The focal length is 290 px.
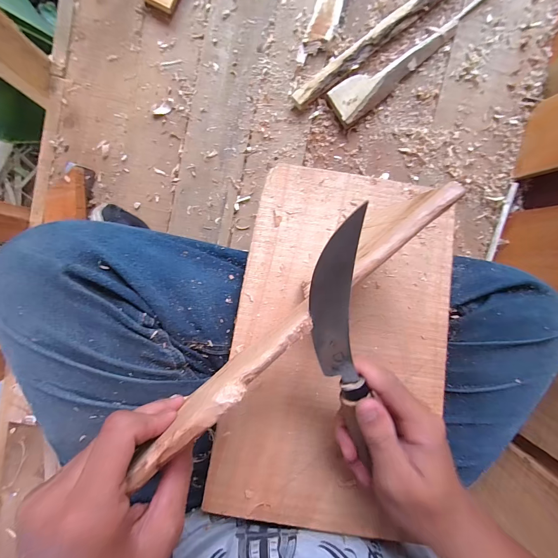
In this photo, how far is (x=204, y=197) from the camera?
0.440m

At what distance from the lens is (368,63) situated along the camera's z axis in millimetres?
442

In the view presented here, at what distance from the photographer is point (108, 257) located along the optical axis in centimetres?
22.6

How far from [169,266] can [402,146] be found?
397mm

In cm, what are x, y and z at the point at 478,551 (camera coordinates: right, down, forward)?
(12.7, 17.3, 18.7)

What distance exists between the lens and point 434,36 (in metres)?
0.434

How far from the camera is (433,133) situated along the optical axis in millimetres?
456

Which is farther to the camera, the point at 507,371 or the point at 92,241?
the point at 507,371

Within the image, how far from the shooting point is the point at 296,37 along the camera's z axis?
16.82 inches

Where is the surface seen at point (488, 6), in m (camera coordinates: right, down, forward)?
(0.316, -0.411, 0.445)

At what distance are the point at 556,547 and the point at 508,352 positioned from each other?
0.241m

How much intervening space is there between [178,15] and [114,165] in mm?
226

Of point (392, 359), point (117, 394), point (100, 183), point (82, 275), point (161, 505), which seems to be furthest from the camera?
point (100, 183)

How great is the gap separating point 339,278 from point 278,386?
14.9 cm

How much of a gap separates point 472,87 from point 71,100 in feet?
1.932

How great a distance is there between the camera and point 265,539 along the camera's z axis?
22.9cm

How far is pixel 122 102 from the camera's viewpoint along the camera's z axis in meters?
0.414

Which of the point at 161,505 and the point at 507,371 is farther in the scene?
the point at 507,371

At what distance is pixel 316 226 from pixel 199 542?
308mm

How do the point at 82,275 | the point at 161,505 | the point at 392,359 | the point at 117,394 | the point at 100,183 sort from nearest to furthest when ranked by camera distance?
the point at 161,505 → the point at 82,275 → the point at 117,394 → the point at 392,359 → the point at 100,183

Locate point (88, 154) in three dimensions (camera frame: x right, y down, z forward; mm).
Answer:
(-268, -175, 415)

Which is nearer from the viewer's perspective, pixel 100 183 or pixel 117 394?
pixel 117 394

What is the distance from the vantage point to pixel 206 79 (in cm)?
42.2
